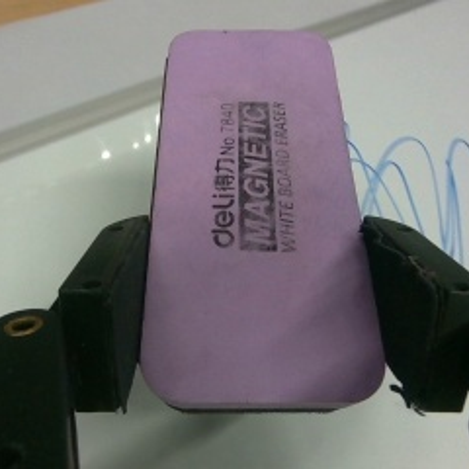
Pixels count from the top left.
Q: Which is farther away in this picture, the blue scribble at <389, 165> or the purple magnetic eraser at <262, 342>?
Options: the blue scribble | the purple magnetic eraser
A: the blue scribble
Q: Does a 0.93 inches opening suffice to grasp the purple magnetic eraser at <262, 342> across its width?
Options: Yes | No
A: No
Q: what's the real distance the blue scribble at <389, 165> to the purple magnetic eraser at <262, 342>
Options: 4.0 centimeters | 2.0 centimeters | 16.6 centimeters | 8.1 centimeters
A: 16.6 centimeters
